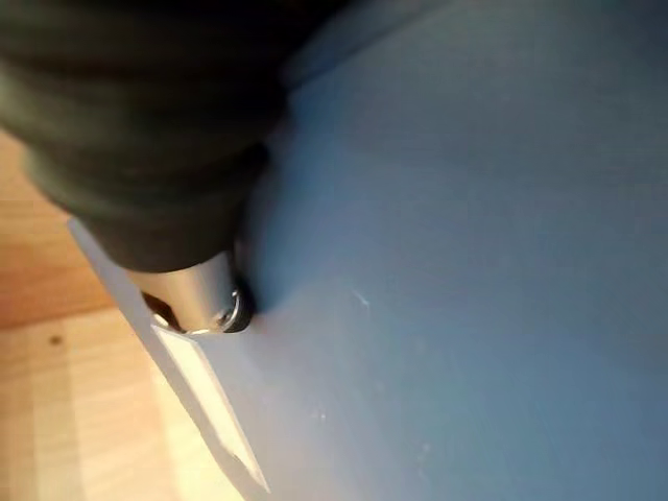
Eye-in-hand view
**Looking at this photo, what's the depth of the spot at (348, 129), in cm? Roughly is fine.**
6 centimeters

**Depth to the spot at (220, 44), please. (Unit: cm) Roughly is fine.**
6 centimeters

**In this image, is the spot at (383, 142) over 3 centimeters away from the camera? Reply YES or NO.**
YES

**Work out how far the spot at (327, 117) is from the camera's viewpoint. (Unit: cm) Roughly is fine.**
7 centimeters

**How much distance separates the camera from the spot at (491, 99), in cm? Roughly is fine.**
5 centimeters

